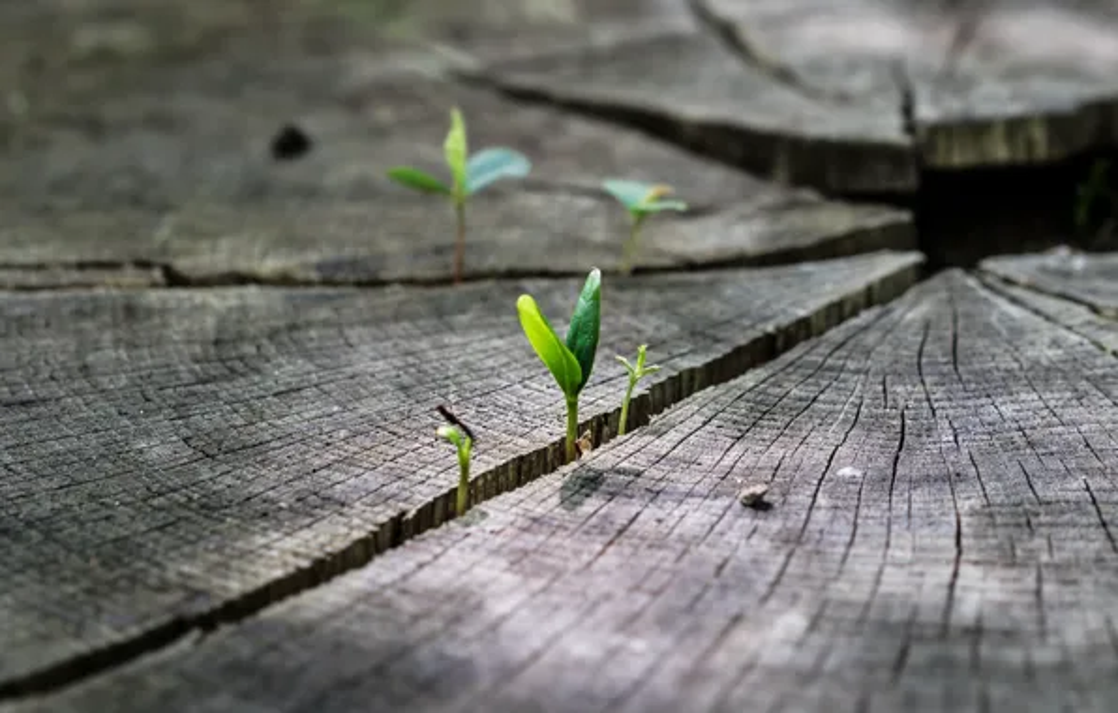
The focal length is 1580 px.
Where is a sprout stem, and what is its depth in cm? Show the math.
Position in the image: (460, 241)
Edges: (456, 284), (460, 201)
Apparent size = √((460 - 456)² + (284 - 201)²) = 83 px
Actual size ≈ 2.8 cm
Depth = focal length · actual size / apparent size = 1580 · 2.8 / 83 = 53.3 cm
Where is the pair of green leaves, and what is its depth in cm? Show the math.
Position in the image: (464, 166)
Edges: (389, 177), (526, 158)
Apparent size = √((526 - 389)² + (177 - 158)²) = 138 px
Actual size ≈ 4.6 cm
Depth = focal length · actual size / apparent size = 1580 · 4.6 / 138 = 52.7 cm
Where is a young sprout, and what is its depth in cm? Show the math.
Position in the image: (571, 349)
Edges: (569, 460), (591, 271)
Apparent size = √((591 - 569)² + (460 - 271)²) = 190 px
Actual size ≈ 5.0 cm
Depth = focal length · actual size / apparent size = 1580 · 5.0 / 190 = 41.6 cm
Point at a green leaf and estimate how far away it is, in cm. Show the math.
Position in the image: (586, 325)
Edges: (578, 391), (593, 269)
Apparent size = √((593 - 578)² + (391 - 269)²) = 123 px
Actual size ≈ 3.3 cm
Depth = focal length · actual size / apparent size = 1580 · 3.3 / 123 = 42.4 cm
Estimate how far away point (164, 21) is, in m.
0.783
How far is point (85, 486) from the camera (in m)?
0.398
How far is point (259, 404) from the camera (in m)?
0.438
